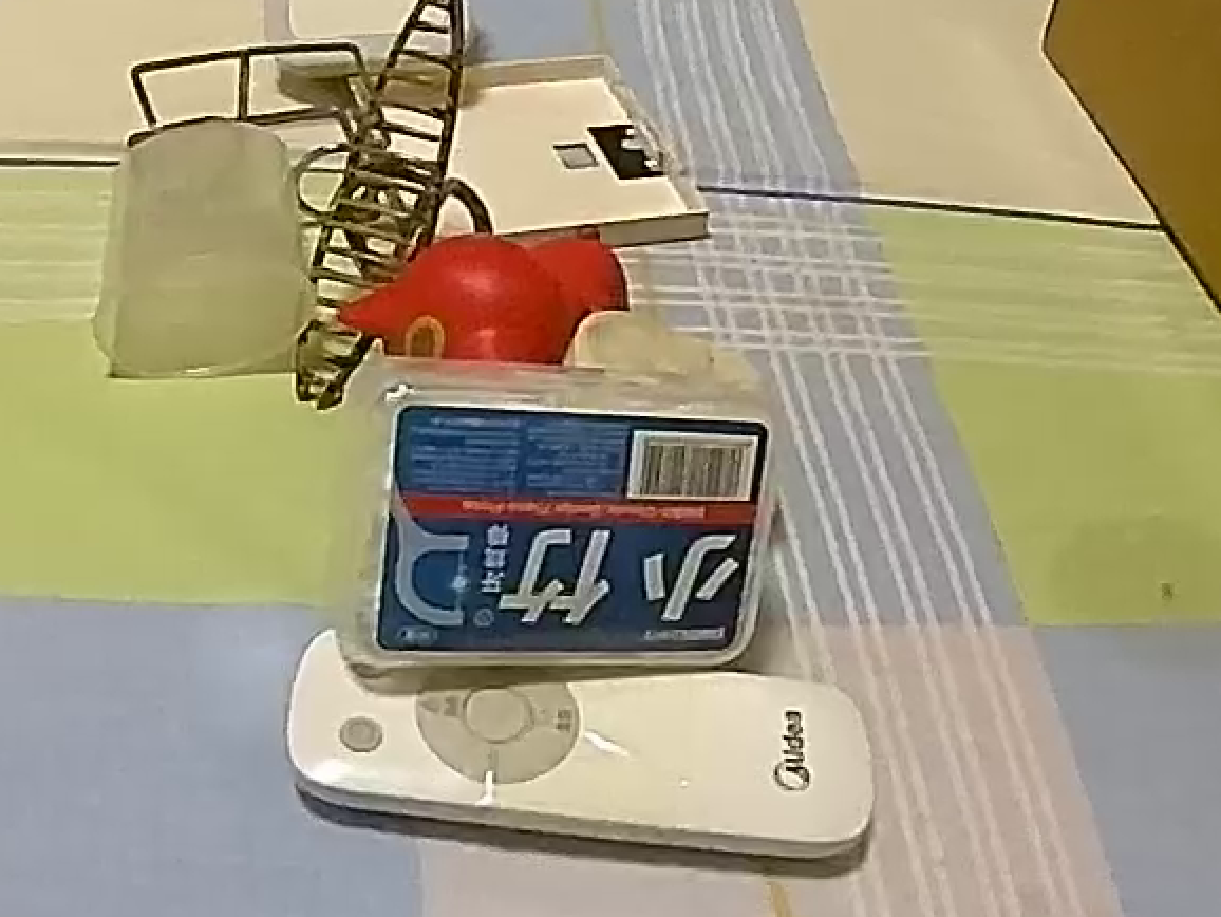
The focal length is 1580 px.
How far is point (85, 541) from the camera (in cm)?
34.7
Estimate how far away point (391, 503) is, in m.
0.292
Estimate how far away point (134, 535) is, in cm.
34.9
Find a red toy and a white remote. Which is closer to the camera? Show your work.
Red toy: pixel (480, 301), depth ≈ 36.1 cm
White remote: pixel (691, 759), depth ≈ 31.2 cm
Depths: 31.2 < 36.1
Closer to the camera: white remote
